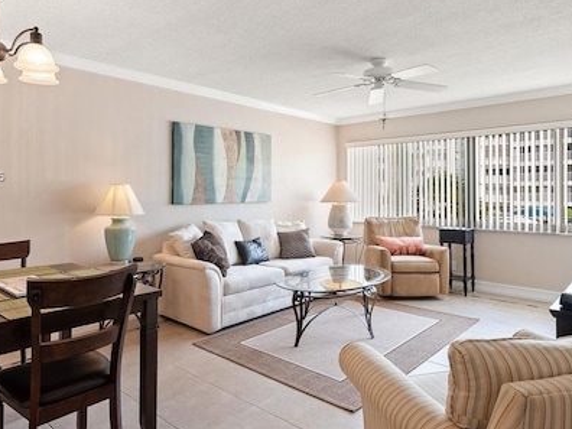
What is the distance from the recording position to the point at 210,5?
259cm

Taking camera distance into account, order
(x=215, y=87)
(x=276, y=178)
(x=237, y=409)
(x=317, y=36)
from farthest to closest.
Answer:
(x=276, y=178) → (x=215, y=87) → (x=317, y=36) → (x=237, y=409)

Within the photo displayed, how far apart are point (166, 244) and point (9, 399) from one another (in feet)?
8.39

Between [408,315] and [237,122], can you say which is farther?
[237,122]

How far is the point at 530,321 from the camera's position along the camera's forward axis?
14.0 feet

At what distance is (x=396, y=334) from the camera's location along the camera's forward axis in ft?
12.5

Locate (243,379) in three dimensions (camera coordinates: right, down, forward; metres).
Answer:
(-0.29, 1.09, 2.99)

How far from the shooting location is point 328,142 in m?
6.75

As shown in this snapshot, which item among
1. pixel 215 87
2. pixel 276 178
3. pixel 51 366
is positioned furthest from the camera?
pixel 276 178

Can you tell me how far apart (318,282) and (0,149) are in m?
2.76

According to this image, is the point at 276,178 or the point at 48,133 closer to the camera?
the point at 48,133

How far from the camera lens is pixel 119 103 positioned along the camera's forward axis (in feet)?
13.3

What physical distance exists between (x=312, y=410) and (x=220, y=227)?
2.43 meters

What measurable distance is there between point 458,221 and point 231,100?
3333 mm

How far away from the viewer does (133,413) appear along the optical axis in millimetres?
2557

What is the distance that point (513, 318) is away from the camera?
4341mm

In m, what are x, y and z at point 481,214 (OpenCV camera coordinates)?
(2.48, -0.02, 5.49)

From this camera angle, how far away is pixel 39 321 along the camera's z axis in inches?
65.3

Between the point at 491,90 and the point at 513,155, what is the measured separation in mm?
880

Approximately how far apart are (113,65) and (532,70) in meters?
3.99

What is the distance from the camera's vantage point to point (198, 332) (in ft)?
12.8

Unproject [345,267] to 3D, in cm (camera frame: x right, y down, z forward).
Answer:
(58, 51, 426)
